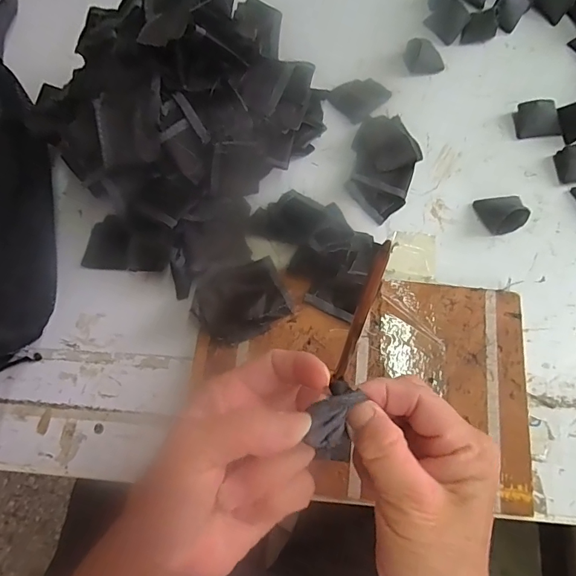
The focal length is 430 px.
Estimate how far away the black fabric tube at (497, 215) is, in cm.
40.1
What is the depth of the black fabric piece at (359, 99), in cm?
45.9
